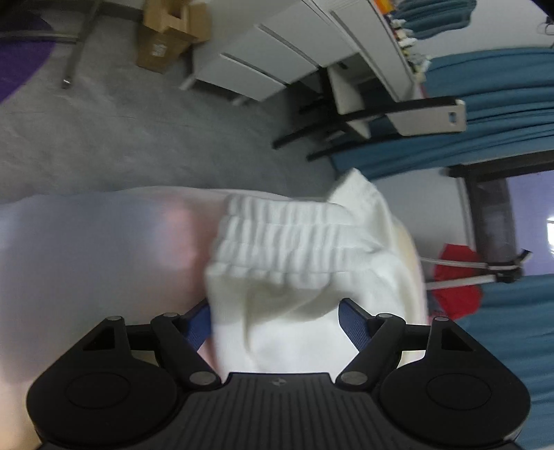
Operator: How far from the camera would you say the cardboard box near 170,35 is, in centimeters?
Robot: 64.1cm or so.
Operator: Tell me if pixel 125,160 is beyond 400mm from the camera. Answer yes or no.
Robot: Yes.
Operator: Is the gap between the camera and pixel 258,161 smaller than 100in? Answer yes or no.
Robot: Yes.
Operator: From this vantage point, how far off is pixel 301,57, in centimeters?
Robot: I'd say 81.9cm.
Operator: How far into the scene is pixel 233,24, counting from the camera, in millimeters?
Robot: 678mm, roughly.
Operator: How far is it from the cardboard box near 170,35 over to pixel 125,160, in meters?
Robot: My estimate is 0.490m.
